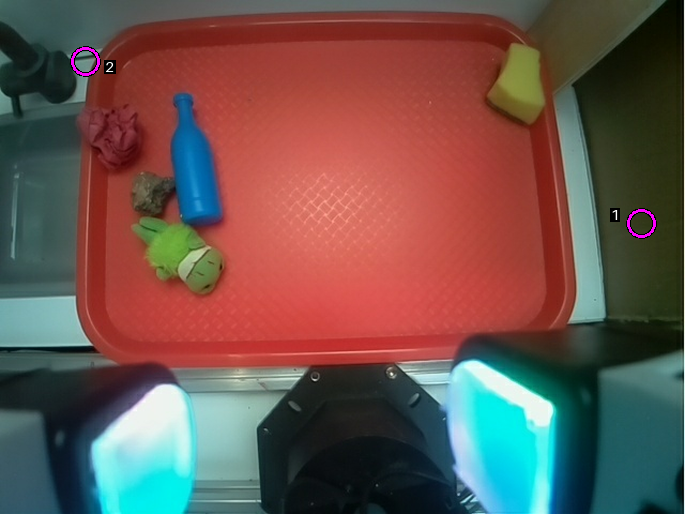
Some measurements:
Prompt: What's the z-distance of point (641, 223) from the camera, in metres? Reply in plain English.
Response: The estimated depth of point (641, 223) from the camera is 0.261 m.

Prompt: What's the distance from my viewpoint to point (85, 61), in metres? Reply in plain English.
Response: Point (85, 61) sits 0.316 m from the camera.

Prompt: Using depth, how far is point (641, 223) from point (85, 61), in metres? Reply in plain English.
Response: Measured in 3D, the distance from point (641, 223) to point (85, 61) is 0.514 m.

